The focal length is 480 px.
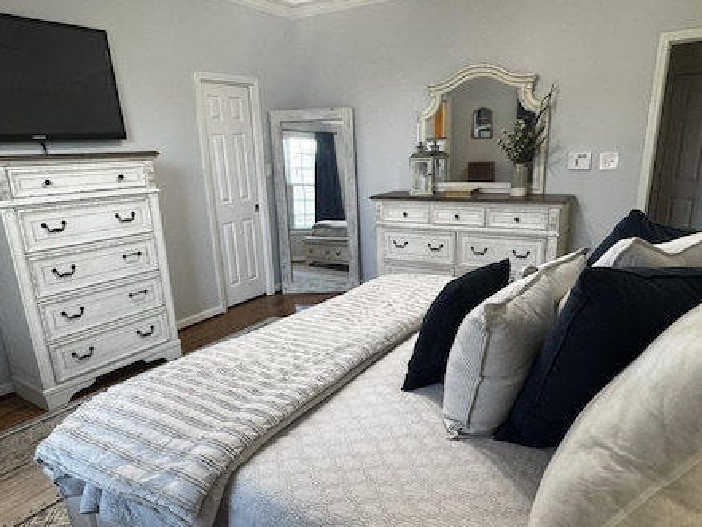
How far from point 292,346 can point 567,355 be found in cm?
98

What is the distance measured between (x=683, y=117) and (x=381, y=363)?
4.26m

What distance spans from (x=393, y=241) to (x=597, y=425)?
325 centimetres

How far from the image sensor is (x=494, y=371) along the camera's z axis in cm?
113

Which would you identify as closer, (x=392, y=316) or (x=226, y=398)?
(x=226, y=398)

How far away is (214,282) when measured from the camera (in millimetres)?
4185

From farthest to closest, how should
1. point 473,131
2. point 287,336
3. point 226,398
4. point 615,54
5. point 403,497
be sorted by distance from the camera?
point 473,131 > point 615,54 > point 287,336 > point 226,398 > point 403,497

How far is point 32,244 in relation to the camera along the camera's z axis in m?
2.54

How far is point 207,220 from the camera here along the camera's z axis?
4067 mm

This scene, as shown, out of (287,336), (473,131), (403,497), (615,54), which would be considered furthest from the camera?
(473,131)

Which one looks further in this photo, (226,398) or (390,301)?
(390,301)

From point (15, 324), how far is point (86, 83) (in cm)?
155

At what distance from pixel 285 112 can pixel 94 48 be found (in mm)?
1652

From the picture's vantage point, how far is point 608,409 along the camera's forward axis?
79 centimetres

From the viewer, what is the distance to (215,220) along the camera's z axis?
412cm

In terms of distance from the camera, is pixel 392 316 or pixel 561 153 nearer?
pixel 392 316

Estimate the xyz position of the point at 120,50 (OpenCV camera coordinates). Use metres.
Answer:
(-1.55, -1.42, 3.36)

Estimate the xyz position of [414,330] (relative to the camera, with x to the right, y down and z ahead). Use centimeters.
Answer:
(25, 27, 188)

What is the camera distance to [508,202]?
11.4 feet

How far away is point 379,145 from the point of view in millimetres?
4430

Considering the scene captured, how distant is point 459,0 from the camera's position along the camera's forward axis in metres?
3.84

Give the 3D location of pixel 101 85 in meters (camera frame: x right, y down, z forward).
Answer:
(-1.62, -1.14, 3.22)

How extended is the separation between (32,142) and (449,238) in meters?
2.83
